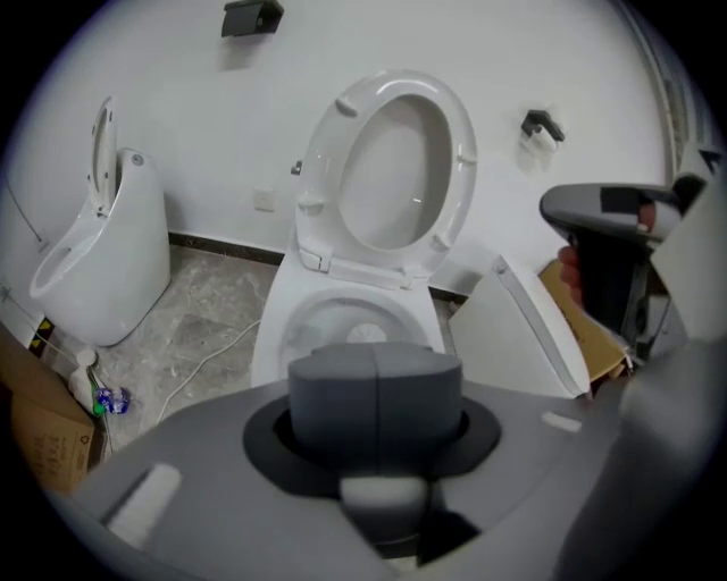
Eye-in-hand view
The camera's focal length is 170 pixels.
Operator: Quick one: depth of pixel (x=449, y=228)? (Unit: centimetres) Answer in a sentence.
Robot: The camera's distance to pixel (x=449, y=228) comes out to 35.2 centimeters.
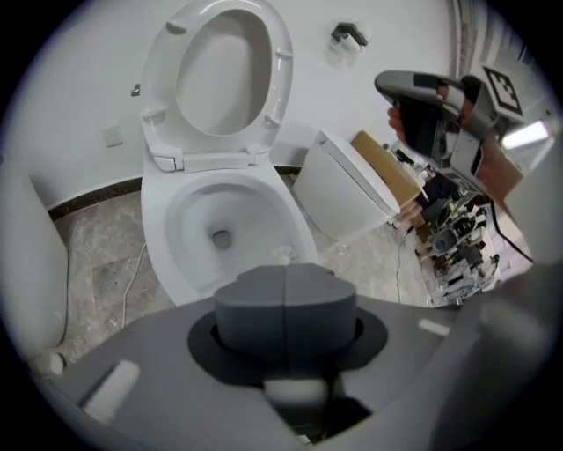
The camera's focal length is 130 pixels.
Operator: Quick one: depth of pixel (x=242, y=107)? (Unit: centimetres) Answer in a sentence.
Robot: The camera's distance to pixel (x=242, y=107) comes out to 28.3 centimeters.
